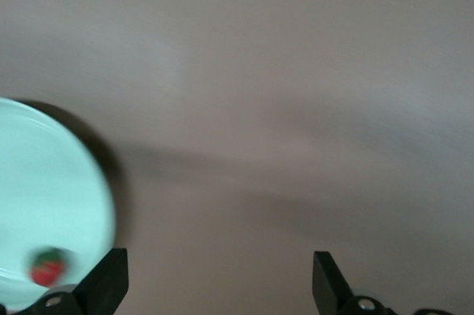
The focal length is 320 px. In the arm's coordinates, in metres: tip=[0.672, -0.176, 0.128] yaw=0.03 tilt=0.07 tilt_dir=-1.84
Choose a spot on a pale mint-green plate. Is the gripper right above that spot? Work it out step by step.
Pale mint-green plate: pixel (44, 192)
Spot straight below the gripper: (232, 195)
Offset right in the image ≈ -0.176 m
Offset up in the image ≈ 0.006 m
Image right, in the arm's axes = (cos(yaw), sin(yaw)) = (cos(0.03), sin(0.03)) = (1.000, 0.030)
Image up, in the arm's axes = (-sin(yaw), cos(yaw)) = (-0.030, 1.000)
Move = offset right * image right + offset up * image up = -0.176 * (1.000, 0.030) + 0.006 * (-0.030, 1.000) = (-0.176, 0.001) m
Goal = tip + move = (0.672, -0.176) + (-0.176, 0.001) = (0.496, -0.175) m
Length of the move = sqrt((-0.176)^2 + 0.001^2) = 0.176 m
Lined up (within 0.02 m)? 0.176 >= 0.02, so no
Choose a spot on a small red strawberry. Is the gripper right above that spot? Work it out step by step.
Small red strawberry: pixel (47, 268)
Spot straight below the gripper: (232, 195)
Offset right in the image ≈ -0.172 m
Offset up in the image ≈ -0.063 m
Image right, in the arm's axes = (cos(yaw), sin(yaw)) = (cos(0.03), sin(0.03)) = (1.000, 0.030)
Image up, in the arm's axes = (-sin(yaw), cos(yaw)) = (-0.030, 1.000)
Move = offset right * image right + offset up * image up = -0.172 * (1.000, 0.030) + (-0.063) * (-0.030, 1.000) = (-0.170, -0.068) m
Goal = tip + move = (0.672, -0.176) + (-0.170, -0.068) = (0.502, -0.244) m
Length of the move = sqrt((-0.170)^2 + (-0.068)^2) = 0.183 m
Lined up (within 0.02 m)? 0.183 >= 0.02, so no
